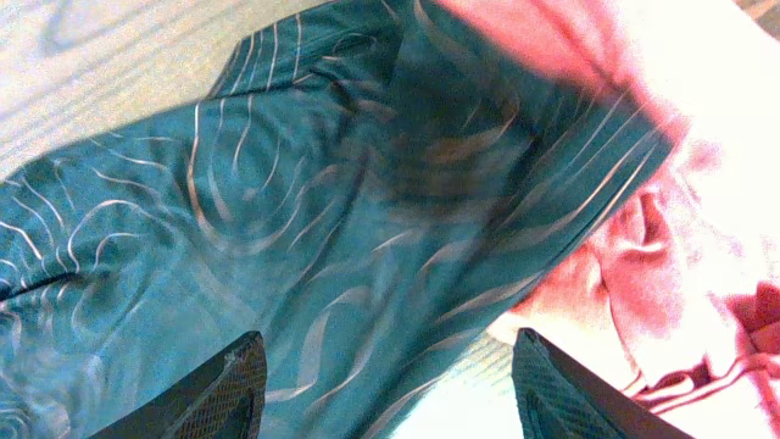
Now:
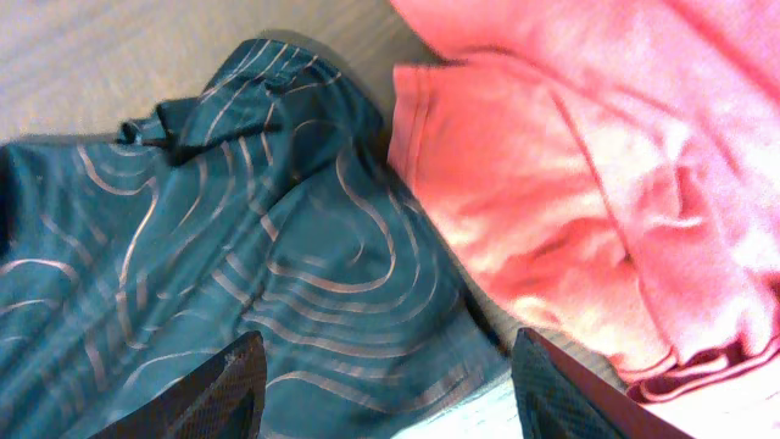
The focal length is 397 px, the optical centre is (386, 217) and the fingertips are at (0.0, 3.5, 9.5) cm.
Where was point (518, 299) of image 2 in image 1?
[497, 318]
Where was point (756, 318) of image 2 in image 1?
[717, 340]
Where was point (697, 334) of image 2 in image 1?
[663, 357]
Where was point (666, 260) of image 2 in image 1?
[633, 284]
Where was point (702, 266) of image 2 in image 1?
[665, 289]
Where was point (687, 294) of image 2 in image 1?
[652, 317]
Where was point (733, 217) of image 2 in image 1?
[692, 242]
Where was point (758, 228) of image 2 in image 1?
[717, 252]
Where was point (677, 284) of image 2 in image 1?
[642, 307]
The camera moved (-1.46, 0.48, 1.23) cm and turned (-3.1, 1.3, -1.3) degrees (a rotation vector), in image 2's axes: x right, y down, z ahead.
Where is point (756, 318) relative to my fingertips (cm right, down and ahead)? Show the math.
In image 1: (717, 340)
Lens distortion: small
Without the rotation = (717, 340) rotated by (3.1, -1.3, 1.3) degrees = (695, 322)
Disparity in x = 695 - 756 = -61 px
Pixels from centre = 695 - 386 = 309 px
Depth = (focal length × move right - pixels from centre × move ahead) / disparity = (397 × (-1.46) - 309 × 1.23) / (-61) = (-579.62 - 380.07) / (-61) = -959.69 / (-61) = 15.7 cm
Right of the camera ≈ 14.8 cm
Down from the camera ≈ 4.0 cm
From the fingertips = (right, down, depth) - fingertips = (14.8, 4.0, 15.7) - (0.0, 3.5, 9.5) = (14.8, 0.5, 6.2) cm
Would closing now pinch that exact spot? no
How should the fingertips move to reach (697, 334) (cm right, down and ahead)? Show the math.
In image 1: (663, 357)
Lens distortion: small
Without the rotation = (663, 357) rotated by (3.1, -1.3, 1.3) degrees = (642, 337)
Disparity in x = 642 - 697 = -55 px
Pixels from centre = 642 - 386 = 256 px
Depth = (focal length × move right - pixels from centre × move ahead) / disparity = (397 × (-1.46) - 256 × 1.23) / (-55) = (-579.62 - 314.88) / (-55) = -894.5 / (-55) = 16.3 cm
Right of the camera ≈ 13.0 cm
Down from the camera ≈ 4.9 cm
From the fingertips = (right, down, depth) - fingertips = (13.0, 4.9, 16.3) - (0.0, 3.5, 9.5) = (13.0, 1.4, 6.8) cm
Would closing now pinch that exact spot? no
